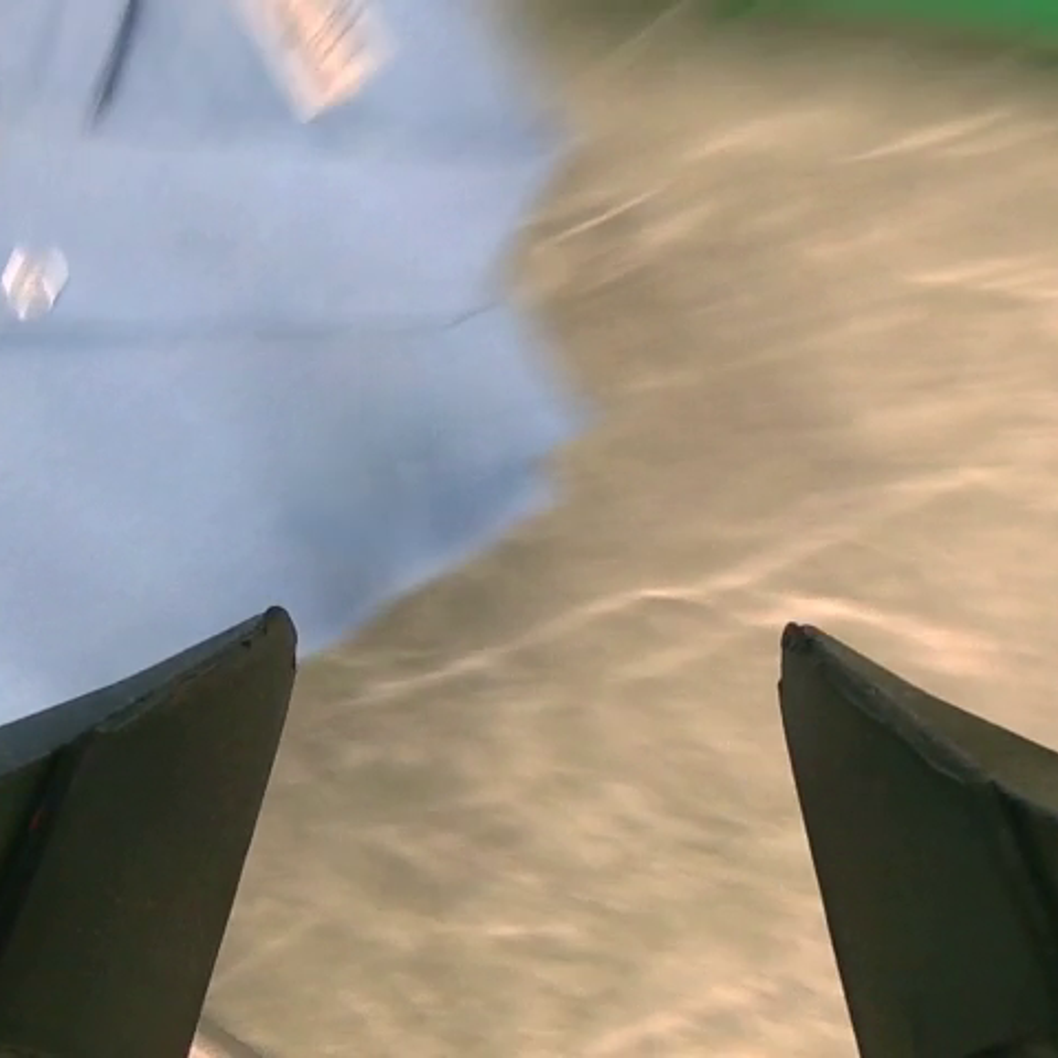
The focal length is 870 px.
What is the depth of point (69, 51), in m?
0.191
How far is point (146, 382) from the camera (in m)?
0.218
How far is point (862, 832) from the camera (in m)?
0.107
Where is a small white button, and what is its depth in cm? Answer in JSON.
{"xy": [34, 276], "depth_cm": 20.1}
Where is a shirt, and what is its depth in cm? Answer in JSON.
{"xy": [206, 373], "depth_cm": 22.1}
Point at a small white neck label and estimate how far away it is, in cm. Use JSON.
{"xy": [322, 45], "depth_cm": 21.0}
